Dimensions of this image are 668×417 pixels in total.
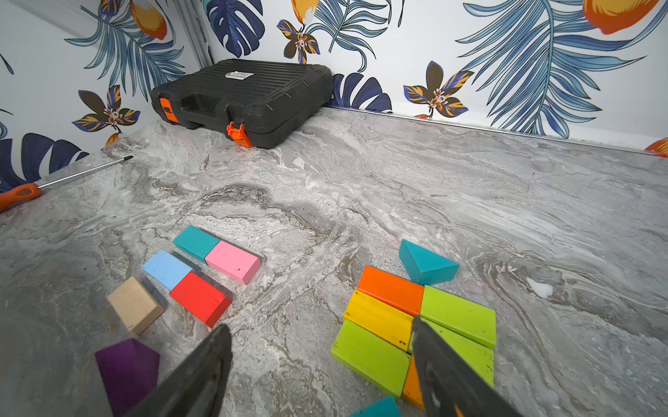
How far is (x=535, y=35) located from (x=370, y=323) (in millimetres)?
505

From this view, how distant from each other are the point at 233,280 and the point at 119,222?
224 millimetres

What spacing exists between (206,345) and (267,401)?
0.155 meters

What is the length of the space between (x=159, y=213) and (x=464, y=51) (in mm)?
602

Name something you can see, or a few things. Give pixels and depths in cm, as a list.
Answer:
- purple triangle (126,372): 19.4 cm
- wood rectangle (134,305): 24.8 cm
- teal rectangle (195,242): 29.7 cm

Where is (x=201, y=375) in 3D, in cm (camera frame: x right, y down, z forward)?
(-3.8, 5.0, 7.2)

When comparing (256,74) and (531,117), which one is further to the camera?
(256,74)

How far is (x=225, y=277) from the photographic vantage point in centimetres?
27.6

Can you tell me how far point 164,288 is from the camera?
0.273 m

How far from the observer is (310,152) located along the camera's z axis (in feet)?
1.490

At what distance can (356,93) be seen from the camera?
600 mm

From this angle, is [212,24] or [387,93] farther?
[212,24]

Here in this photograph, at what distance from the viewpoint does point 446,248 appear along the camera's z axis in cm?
27.8

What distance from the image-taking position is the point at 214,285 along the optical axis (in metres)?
0.271

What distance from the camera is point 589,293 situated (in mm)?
230

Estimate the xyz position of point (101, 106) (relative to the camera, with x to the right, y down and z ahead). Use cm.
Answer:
(-53.8, -22.0, 56.4)

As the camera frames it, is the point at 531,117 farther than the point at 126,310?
Yes

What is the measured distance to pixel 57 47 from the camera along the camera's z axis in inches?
19.02
